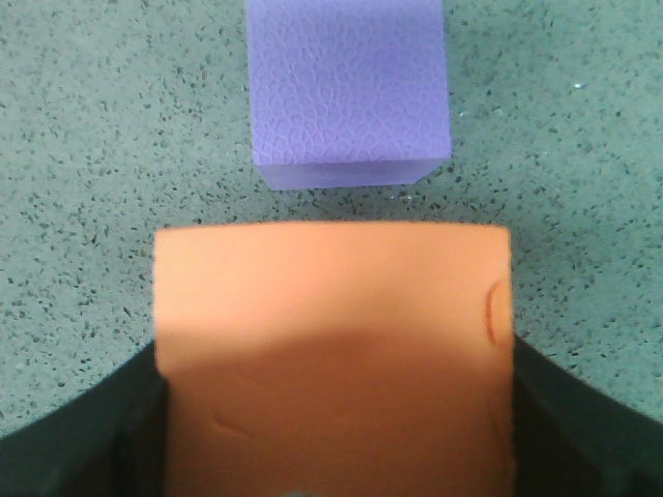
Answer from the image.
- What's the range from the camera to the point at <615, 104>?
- 218 millimeters.
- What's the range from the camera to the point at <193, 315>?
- 85 millimeters.
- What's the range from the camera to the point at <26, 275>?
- 208 millimeters.
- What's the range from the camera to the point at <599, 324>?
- 212 millimeters.
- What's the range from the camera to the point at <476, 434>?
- 84 millimeters.
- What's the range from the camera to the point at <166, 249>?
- 86 millimeters.
